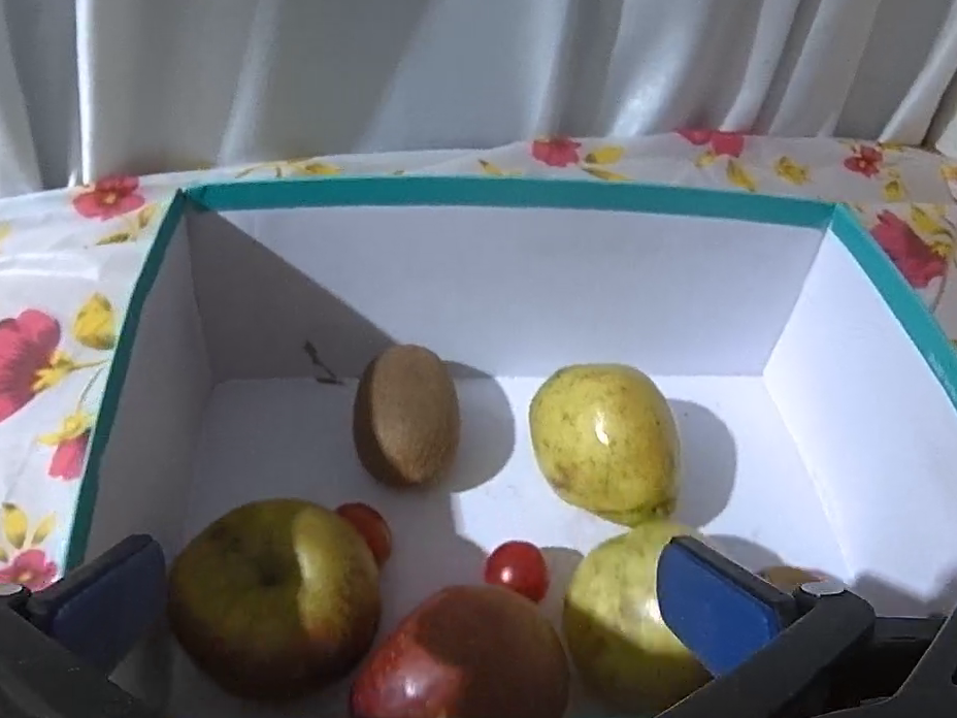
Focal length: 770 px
> Does the red apple at pixel 459,672 miss out on being the less distant of it and the kiwi from the lens?
No
> From the camera's view, is it untrue that the yellow pear-like fruit at pixel 603,439 is not to the left of the kiwi?
No
> If the image were flipped so that left becomes right, which side of the yellow pear-like fruit at pixel 603,439 would the red apple at pixel 459,672 be on, right or left?
Right
> Is the yellow-green apple at pixel 275,599's center x pixel coordinate greater than the red apple at pixel 459,672's?
No
> If both were identical tools, which would look larger to this wrist camera, the kiwi or the red apple at pixel 459,672?
The red apple
> Keeping the kiwi visible while masking the pale green fruit at pixel 614,625, from which side of the image should a card slide in: left or right?
Right
